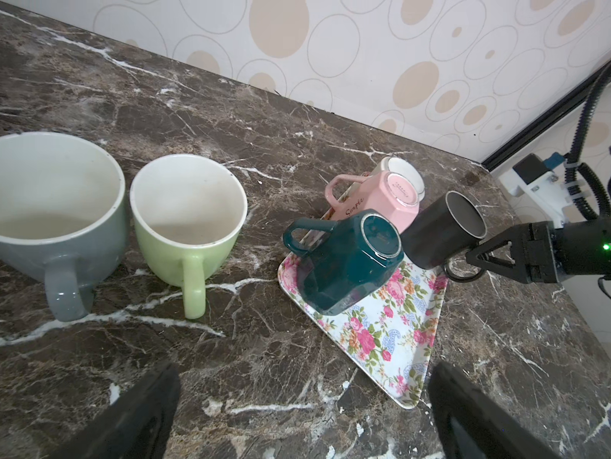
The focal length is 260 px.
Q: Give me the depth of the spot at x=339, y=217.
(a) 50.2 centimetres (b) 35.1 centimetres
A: b
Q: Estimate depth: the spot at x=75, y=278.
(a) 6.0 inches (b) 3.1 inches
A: a
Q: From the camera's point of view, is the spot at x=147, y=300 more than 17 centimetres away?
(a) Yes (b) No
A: a
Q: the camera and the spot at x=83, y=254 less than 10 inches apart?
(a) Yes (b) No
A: a
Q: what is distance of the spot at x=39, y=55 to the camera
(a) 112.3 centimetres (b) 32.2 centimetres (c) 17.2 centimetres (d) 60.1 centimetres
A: b
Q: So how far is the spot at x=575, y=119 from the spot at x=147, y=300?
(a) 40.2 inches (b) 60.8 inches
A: a
